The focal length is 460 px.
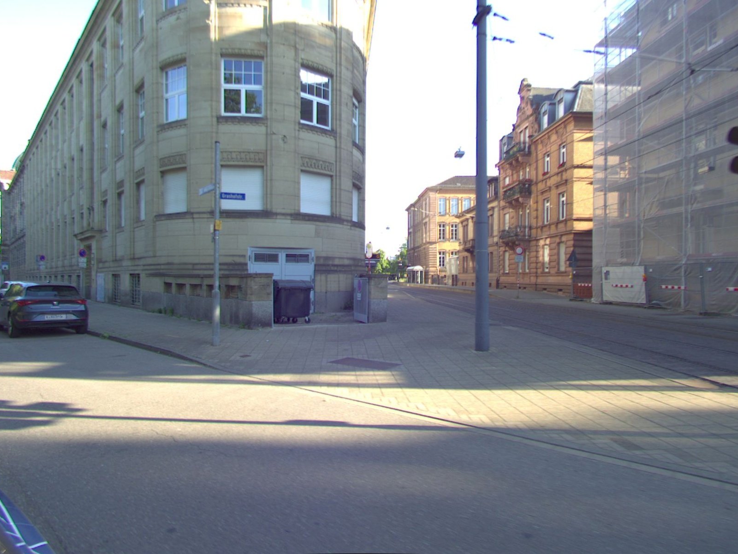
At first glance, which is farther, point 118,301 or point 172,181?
point 118,301

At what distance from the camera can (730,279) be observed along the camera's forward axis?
62.5 ft

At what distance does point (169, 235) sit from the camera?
18455 millimetres

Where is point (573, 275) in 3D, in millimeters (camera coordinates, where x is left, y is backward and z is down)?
(-12434, -28110, -68)

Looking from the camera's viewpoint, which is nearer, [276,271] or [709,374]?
[709,374]

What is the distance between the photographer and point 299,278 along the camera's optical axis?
18688 millimetres

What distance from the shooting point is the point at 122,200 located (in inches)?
941

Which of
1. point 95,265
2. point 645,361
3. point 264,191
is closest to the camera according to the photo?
point 645,361

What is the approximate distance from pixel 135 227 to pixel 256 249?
7.24 m

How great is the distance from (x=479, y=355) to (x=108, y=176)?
23.4 m

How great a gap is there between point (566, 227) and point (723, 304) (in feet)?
46.5

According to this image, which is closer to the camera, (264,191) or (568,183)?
(264,191)

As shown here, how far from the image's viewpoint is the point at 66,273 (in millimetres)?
34622

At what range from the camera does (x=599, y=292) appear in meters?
25.6

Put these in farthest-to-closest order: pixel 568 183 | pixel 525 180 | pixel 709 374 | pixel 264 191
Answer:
1. pixel 525 180
2. pixel 568 183
3. pixel 264 191
4. pixel 709 374

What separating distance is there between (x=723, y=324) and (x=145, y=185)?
22.0 metres

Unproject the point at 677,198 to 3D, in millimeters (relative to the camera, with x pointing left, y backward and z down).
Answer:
(-13369, -20043, -3298)

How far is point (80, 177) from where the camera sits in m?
31.5

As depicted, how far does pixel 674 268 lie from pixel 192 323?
64.9ft

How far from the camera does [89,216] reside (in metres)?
28.0

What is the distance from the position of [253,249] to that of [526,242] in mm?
27068

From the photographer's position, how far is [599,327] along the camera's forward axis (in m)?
13.5

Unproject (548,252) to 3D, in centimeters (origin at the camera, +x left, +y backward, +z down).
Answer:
(-1395, -3598, -187)
